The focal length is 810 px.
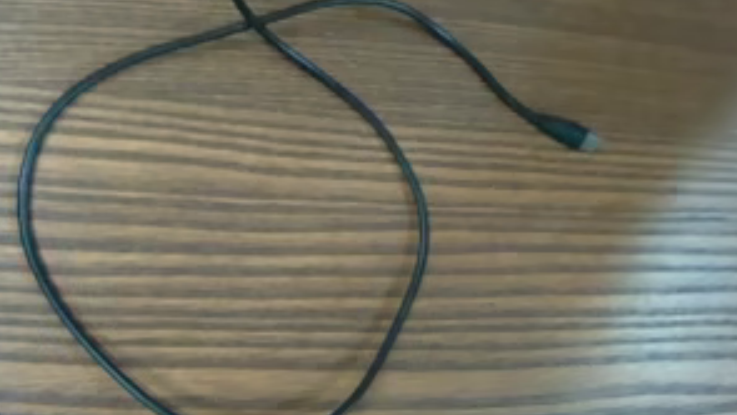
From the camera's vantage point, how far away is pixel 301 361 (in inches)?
11.79

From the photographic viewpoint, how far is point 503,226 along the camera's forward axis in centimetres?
33.2

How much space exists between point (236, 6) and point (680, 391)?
9.64 inches

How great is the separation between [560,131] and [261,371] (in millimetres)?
157

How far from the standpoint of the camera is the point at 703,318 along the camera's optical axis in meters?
0.359

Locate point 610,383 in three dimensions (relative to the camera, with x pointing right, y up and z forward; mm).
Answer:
(101, -73, 341)

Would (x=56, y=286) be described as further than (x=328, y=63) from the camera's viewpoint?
No

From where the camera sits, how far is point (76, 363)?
0.274 m

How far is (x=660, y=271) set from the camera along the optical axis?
355mm

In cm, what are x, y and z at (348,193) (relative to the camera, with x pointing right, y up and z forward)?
(-0.8, 0.6, 31.2)

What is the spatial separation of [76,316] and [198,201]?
5.7 centimetres

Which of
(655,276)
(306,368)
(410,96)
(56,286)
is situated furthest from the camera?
(655,276)

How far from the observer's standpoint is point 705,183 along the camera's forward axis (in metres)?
0.368

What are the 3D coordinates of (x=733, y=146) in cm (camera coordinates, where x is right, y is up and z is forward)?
(16.9, 2.9, 37.5)

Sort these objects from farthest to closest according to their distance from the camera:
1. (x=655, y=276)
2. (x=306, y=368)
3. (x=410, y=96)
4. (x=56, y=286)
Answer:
(x=655, y=276)
(x=410, y=96)
(x=306, y=368)
(x=56, y=286)

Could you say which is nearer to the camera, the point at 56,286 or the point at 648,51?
the point at 56,286

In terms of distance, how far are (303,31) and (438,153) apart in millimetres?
72

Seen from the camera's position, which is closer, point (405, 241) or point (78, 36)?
point (78, 36)

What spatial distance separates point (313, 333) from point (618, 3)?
20.1 centimetres

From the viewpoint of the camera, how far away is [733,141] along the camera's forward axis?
0.376 m

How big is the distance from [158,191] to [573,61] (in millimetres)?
185

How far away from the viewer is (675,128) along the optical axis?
365mm

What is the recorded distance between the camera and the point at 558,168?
34.3 cm
